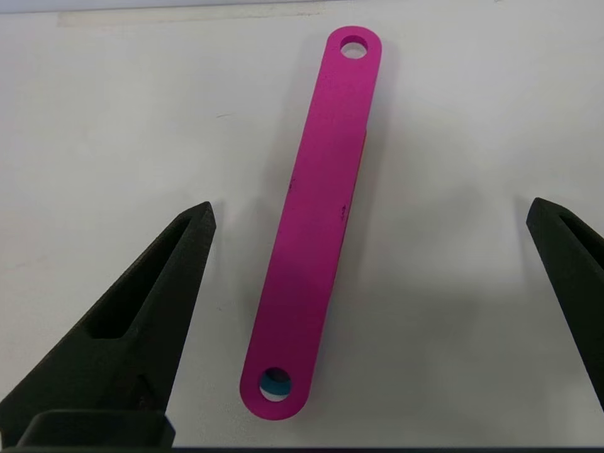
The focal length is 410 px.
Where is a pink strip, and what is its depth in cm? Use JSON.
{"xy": [299, 280], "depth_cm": 12.4}
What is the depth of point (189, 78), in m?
0.163
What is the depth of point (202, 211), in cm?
11.9
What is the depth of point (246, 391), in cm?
11.7
